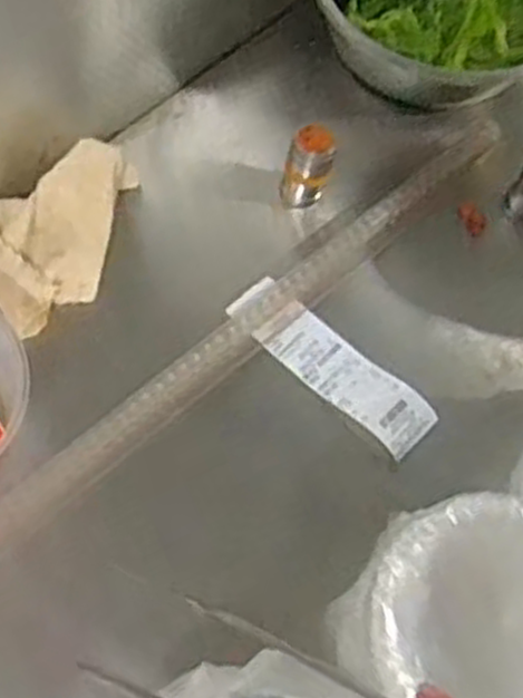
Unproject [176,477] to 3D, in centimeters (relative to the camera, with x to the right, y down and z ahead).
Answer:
(-6.9, 10.3, 71.5)

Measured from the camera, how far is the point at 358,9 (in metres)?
0.862

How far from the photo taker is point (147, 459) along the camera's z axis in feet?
2.352

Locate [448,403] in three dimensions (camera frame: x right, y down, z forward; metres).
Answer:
(0.161, 0.046, 0.788)

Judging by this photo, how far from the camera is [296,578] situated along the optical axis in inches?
27.17

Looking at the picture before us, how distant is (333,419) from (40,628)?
290mm

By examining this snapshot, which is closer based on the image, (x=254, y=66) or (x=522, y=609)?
(x=522, y=609)

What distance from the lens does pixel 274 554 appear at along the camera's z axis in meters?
0.698

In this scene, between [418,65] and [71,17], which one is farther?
[418,65]

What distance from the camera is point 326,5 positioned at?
83.9 cm

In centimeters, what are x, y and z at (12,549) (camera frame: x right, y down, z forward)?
(-18.7, 14.9, 65.8)

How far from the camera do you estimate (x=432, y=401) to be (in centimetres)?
78.6

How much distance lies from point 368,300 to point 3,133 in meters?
0.357

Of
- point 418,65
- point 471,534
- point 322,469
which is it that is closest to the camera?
point 471,534

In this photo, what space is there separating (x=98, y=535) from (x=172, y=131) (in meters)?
0.408

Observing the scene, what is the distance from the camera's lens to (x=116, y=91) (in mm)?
833

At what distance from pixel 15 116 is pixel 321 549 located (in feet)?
1.477

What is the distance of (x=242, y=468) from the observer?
2.407ft

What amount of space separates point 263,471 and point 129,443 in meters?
0.112

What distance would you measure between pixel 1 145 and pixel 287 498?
1.290ft

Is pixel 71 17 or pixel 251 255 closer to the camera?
pixel 71 17

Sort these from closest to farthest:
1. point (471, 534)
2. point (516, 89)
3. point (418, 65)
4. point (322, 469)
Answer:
point (471, 534) → point (322, 469) → point (418, 65) → point (516, 89)

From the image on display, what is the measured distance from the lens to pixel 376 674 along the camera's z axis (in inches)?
23.27
